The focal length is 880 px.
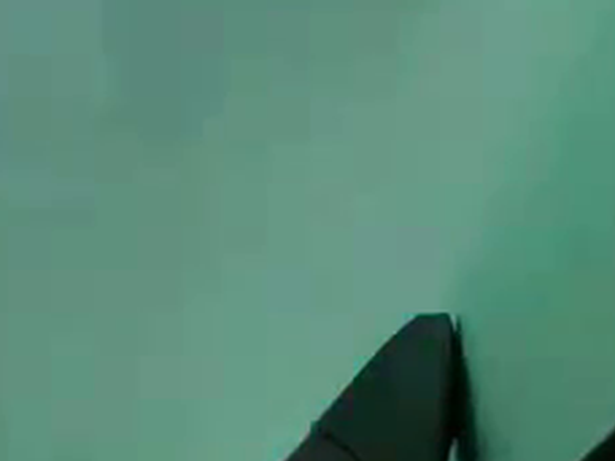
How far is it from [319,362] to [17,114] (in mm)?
75

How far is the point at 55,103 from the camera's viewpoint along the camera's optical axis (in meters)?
0.165

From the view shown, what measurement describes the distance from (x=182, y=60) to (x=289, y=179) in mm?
29

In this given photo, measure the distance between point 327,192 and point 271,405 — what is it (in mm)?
50

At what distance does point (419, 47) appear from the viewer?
147 mm

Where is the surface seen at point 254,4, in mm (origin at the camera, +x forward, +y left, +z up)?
(149, 9, 39)

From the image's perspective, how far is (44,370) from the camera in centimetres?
19.2

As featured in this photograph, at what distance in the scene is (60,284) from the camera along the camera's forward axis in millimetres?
182

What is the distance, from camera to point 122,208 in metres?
0.171

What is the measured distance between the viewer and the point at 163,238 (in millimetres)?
172

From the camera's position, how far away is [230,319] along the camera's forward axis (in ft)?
0.580

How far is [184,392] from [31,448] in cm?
4.3

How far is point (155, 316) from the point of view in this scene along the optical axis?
18.0cm

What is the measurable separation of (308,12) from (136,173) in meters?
0.046

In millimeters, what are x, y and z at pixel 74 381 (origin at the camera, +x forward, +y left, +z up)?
(192, 50, -32)

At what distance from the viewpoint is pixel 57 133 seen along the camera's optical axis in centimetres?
16.7

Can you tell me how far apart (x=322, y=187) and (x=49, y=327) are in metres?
0.068

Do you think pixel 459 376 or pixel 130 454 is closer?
pixel 459 376

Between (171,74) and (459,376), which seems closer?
(459,376)

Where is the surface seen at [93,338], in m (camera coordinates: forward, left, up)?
(0.186, 0.044, -0.022)
